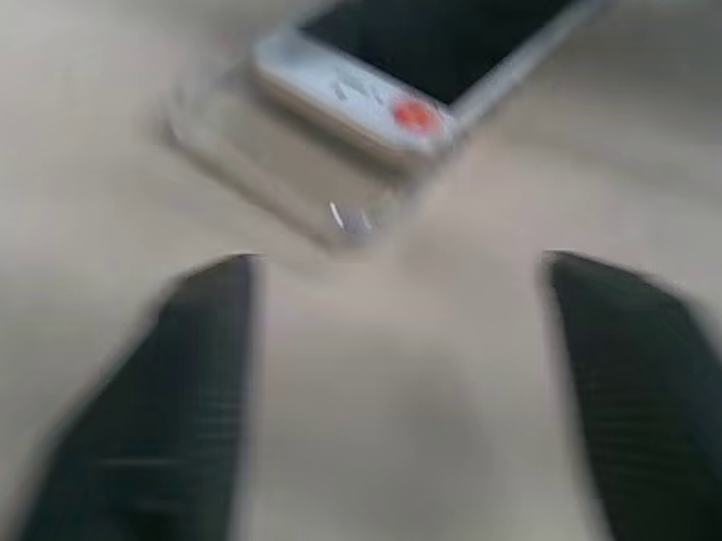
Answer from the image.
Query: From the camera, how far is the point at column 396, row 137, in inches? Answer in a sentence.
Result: The point at column 396, row 137 sits 6.4in from the camera.
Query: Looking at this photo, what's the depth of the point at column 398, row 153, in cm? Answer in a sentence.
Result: The estimated depth of the point at column 398, row 153 from the camera is 16.2cm.
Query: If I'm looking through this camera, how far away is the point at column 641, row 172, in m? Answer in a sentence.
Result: From where the picture was taken, the point at column 641, row 172 is about 0.179m away.
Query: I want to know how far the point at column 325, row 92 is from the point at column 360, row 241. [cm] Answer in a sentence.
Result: A string stretched from the point at column 325, row 92 to the point at column 360, row 241 would measure 3.8cm.
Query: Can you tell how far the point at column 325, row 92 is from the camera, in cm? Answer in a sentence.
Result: The point at column 325, row 92 appears at a camera distance of 17.0cm.
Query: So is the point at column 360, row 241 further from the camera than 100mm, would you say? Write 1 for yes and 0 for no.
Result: 1
